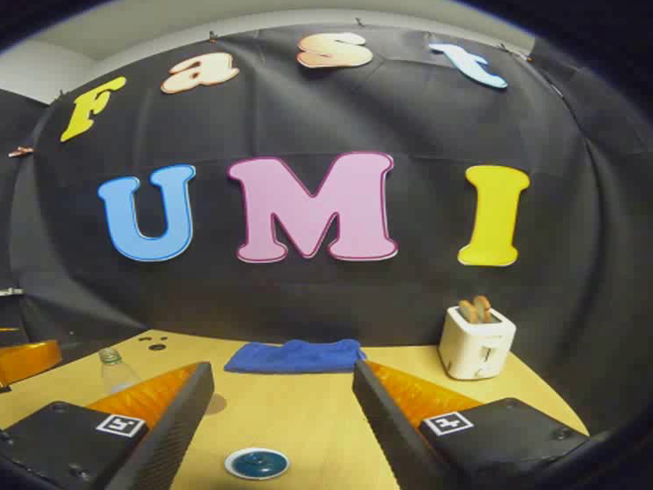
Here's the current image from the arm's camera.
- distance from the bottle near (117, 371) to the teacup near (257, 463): 27.1 centimetres
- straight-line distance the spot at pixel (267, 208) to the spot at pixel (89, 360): 76.7 centimetres
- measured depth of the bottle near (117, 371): 27.0 centimetres
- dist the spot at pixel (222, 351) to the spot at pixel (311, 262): 39.9 centimetres
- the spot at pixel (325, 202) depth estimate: 67.1 centimetres
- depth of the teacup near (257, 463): 30.2 centimetres
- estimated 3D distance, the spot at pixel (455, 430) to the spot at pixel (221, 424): 54.1 centimetres
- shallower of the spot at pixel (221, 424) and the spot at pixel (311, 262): The spot at pixel (221, 424)
